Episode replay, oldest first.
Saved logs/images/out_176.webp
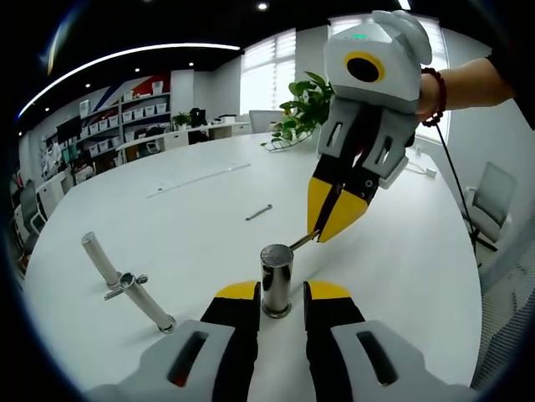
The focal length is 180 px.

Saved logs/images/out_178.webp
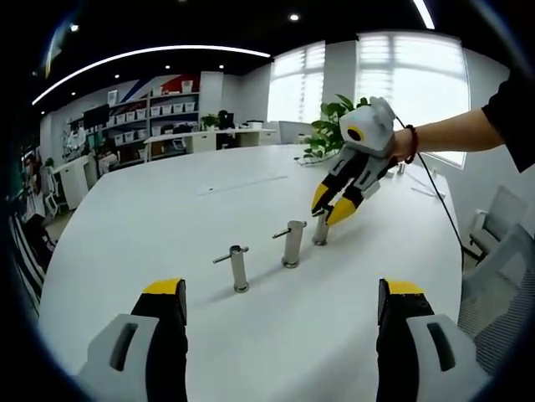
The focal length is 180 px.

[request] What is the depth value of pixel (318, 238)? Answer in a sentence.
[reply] The camera is 0.28m from pixel (318, 238).
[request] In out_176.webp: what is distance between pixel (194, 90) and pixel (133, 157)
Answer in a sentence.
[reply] It's about 2.73m.
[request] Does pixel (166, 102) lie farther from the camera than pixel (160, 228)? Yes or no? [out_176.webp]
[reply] Yes.
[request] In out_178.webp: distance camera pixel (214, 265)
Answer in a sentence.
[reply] It's about 0.22m away.
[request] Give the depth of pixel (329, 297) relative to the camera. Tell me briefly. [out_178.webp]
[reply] Approximately 0.19m.
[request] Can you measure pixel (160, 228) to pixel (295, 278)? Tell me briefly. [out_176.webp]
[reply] About 0.21m, straight-line.
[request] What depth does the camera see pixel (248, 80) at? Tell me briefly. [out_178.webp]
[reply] About 4.62m from the camera.
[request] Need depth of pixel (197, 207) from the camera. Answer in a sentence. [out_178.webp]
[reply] The camera is 0.36m from pixel (197, 207).
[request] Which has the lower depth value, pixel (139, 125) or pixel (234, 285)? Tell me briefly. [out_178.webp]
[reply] Closer: pixel (234, 285)
